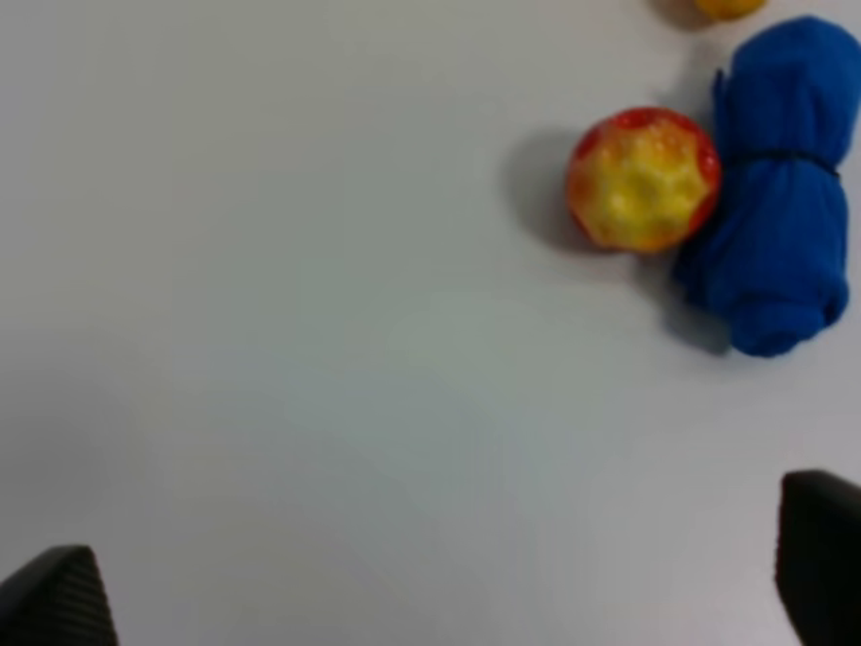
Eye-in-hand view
<question>I'd like to know the width of the fruit.</question>
<answer>~67 millimeters.</answer>
<question>Compute the depth of the cloth in camera coordinates.</question>
<answer>~365 millimeters.</answer>
